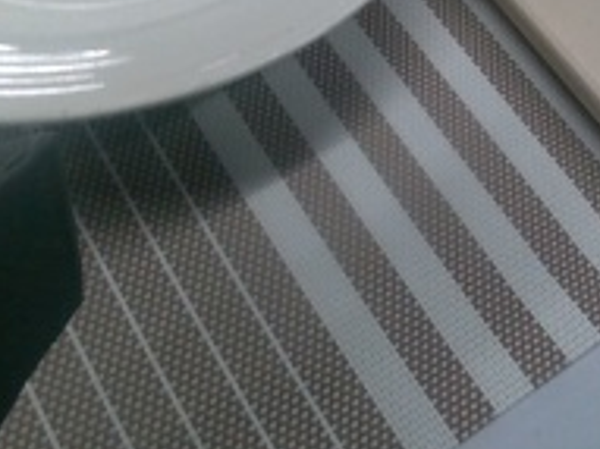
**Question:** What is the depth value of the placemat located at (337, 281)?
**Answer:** ~168 millimeters.

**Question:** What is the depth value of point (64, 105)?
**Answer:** ~147 millimeters.

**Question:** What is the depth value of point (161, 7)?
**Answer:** ~191 millimeters.

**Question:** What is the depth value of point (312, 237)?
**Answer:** ~173 millimeters.

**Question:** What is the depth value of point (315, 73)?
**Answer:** ~193 millimeters.

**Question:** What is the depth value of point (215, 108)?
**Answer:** ~187 millimeters.

